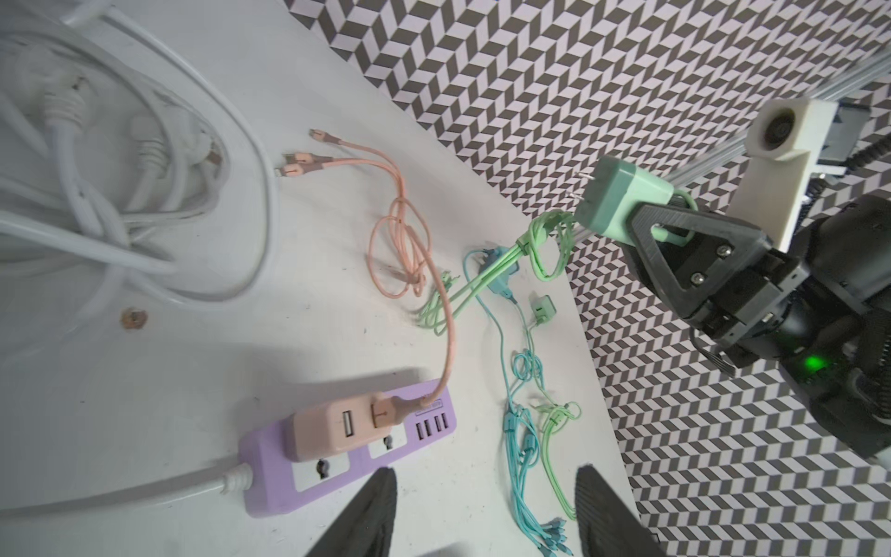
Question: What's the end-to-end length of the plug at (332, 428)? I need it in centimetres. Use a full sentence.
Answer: The longest side of the plug at (332, 428) is approximately 5.3cm.

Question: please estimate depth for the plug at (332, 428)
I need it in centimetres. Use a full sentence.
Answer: From the lens, the plug at (332, 428) is about 16.3cm away.

